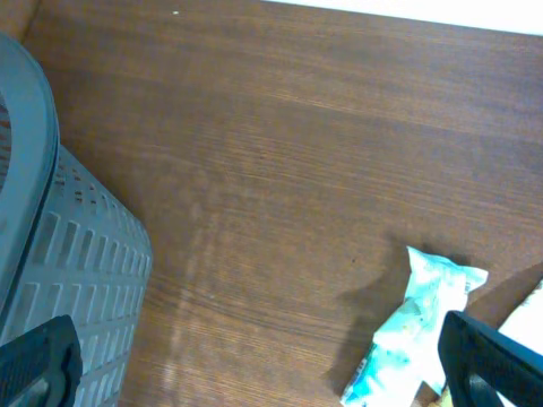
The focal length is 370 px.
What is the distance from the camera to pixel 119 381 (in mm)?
369

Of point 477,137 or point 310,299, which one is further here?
point 477,137

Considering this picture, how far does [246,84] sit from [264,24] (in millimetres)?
95

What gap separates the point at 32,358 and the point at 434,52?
0.525m

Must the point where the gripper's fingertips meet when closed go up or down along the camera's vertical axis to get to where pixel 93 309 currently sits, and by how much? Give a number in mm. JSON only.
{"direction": "down", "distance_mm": 44}

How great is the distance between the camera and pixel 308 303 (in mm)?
400

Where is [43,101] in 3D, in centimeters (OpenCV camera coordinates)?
(-10.3, -4.6, 16.1)

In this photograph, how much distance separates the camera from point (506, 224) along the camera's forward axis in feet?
1.348

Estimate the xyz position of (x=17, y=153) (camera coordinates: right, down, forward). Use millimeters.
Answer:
(-111, -22, 156)

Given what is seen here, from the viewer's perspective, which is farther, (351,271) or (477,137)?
(477,137)

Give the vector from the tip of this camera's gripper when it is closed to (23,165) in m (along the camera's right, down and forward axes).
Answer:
(-0.104, -0.050, 0.059)

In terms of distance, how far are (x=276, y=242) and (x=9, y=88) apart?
0.301m

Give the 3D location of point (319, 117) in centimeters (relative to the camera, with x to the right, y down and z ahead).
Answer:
(5.9, -10.7, 45.8)

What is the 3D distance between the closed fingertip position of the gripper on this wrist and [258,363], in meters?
0.322

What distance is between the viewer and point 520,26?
465mm

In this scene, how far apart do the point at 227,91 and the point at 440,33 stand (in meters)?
0.285

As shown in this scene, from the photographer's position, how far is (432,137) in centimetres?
44.3

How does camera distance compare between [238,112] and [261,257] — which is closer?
[261,257]

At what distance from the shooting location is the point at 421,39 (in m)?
0.478

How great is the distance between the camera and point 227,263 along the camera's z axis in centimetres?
41.6

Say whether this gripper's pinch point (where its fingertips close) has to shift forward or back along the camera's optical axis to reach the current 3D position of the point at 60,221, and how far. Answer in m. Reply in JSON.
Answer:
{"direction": "forward", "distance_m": 0.105}

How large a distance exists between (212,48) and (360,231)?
0.311 metres

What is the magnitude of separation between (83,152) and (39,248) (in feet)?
1.053

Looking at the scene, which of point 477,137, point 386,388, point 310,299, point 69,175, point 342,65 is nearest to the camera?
point 69,175

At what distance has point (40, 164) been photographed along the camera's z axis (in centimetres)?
15.4

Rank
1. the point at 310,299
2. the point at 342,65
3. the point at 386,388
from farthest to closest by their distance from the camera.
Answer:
1. the point at 342,65
2. the point at 310,299
3. the point at 386,388

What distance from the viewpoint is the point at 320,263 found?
1.348 ft
